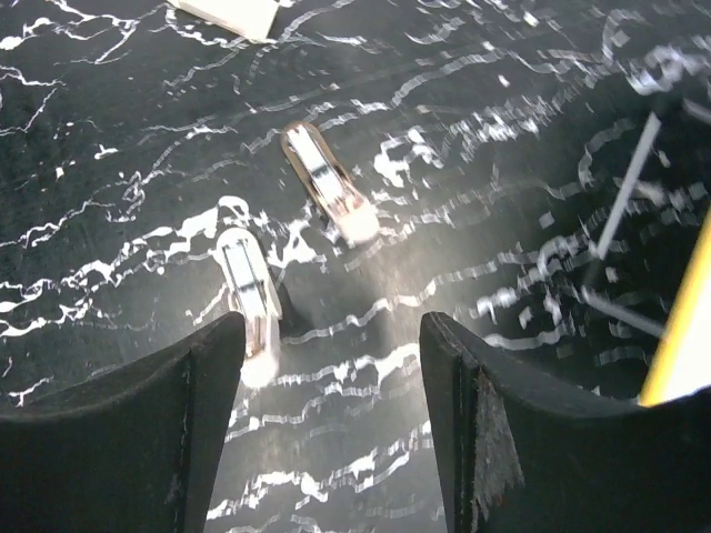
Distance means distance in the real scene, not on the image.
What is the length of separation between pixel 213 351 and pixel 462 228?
0.23m

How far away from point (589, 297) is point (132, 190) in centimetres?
32.4

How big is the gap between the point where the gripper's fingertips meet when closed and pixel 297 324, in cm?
15.5

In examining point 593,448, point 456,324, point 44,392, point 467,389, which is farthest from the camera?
point 44,392

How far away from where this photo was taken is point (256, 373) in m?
0.23

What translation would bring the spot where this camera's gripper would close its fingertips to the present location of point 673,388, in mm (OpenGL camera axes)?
(125, -26, -9)

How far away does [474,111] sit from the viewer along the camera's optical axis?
0.30 meters

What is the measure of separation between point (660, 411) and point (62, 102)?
0.37 meters

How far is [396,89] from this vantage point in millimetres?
303

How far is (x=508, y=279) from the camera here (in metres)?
0.30

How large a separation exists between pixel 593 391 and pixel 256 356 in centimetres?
23.2

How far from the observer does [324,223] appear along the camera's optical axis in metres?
0.30

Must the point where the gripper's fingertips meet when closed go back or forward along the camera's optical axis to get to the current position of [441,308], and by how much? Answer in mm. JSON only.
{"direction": "forward", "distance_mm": 151}

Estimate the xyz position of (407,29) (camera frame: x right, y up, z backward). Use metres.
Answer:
(0.036, 0.169, -0.304)

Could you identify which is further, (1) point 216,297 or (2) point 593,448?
(1) point 216,297

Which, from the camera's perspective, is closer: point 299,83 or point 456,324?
point 456,324

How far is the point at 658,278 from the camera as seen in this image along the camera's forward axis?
303 millimetres

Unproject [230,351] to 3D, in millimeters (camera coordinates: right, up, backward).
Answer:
(-37, -24, -129)

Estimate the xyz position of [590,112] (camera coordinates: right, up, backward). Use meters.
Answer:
(0.165, 0.111, -0.305)

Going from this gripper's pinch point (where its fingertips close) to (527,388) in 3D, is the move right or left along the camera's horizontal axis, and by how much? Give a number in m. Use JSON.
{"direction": "right", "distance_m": 0.040}

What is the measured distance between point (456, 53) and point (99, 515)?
0.32 metres

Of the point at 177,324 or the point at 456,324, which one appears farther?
the point at 177,324

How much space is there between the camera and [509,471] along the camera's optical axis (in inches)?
2.86

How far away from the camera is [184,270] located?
0.980ft

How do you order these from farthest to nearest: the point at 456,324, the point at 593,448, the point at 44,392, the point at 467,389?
the point at 44,392, the point at 456,324, the point at 467,389, the point at 593,448

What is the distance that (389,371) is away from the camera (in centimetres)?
29.9

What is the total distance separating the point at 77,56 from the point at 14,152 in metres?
0.08
